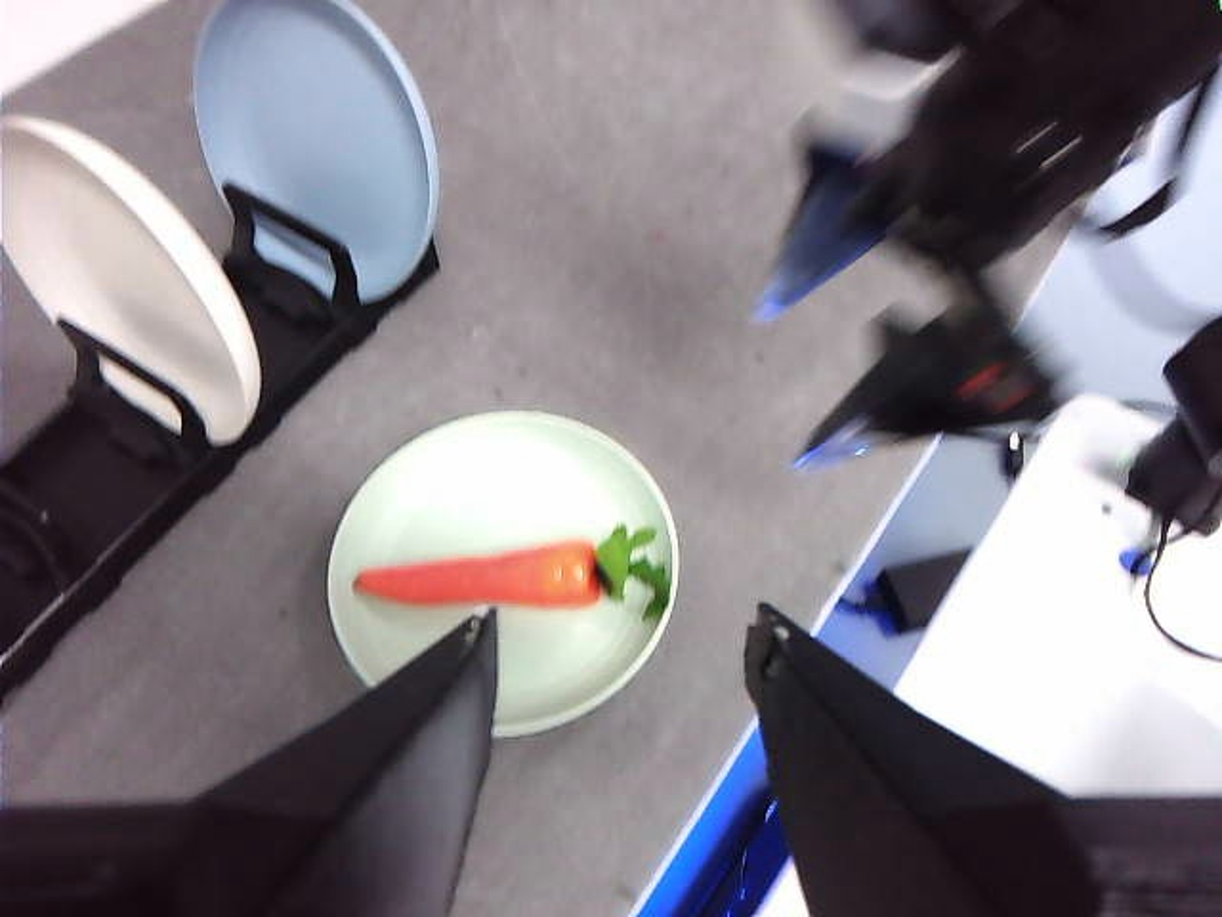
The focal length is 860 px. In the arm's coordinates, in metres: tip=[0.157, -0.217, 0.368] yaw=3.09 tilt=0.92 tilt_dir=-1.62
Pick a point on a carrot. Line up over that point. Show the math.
Carrot: at (566, 574)
Where the gripper would land: (627, 899)
Offset right in the image ≈ -0.035 m
Offset up in the image ≈ 0.165 m
Image right, in the arm's axes = (cos(yaw), sin(yaw)) = (cos(3.09), sin(3.09)) = (-0.999, 0.052)
Image up, in the arm's axes = (-sin(yaw), cos(yaw)) = (-0.052, -0.999)
Move = offset right × image right + offset up × image up = -0.035 × (-0.999, 0.052) + 0.165 × (-0.052, -0.999) = (0.026, -0.167) m
Goal = tip + move = (0.157, -0.217) + (0.026, -0.167) = (0.183, -0.384) m
Distance to move = √(0.026² + (-0.167)²) = 0.169 m
Lined up before the move (within 0.02 m)? 0.169 ≥ 0.02, so no
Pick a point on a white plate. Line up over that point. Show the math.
White plate: at (489, 482)
Where the gripper would land: (627, 899)
Offset right in the image ≈ -0.086 m
Offset up in the image ≈ 0.234 m
Image right, in the arm's axes = (cos(yaw), sin(yaw)) = (cos(3.09), sin(3.09)) = (-0.999, 0.052)
Image up, in the arm's axes = (-sin(yaw), cos(yaw)) = (-0.052, -0.999)
Move = offset right × image right + offset up × image up = -0.086 × (-0.999, 0.052) + 0.234 × (-0.052, -0.999) = (0.074, -0.238) m
Goal = tip + move = (0.157, -0.217) + (0.074, -0.238) = (0.231, -0.455) m
Distance to move = √(0.074² + (-0.238)²) = 0.249 m
Lined up before the move (within 0.02 m)? 0.249 ≥ 0.02, so no
